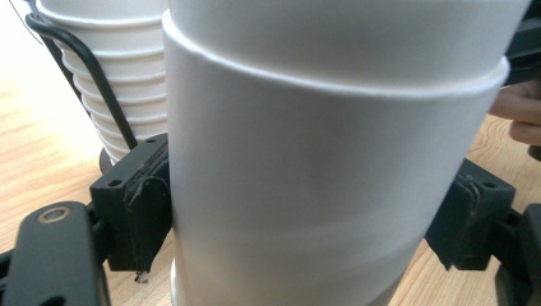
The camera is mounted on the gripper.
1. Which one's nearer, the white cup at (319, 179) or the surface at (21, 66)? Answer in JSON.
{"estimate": "white cup at (319, 179)"}
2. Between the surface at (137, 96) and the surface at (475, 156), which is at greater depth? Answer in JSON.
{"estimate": "surface at (475, 156)"}
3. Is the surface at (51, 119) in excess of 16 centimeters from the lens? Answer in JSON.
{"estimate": true}
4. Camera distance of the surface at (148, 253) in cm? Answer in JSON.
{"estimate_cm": 7.7}
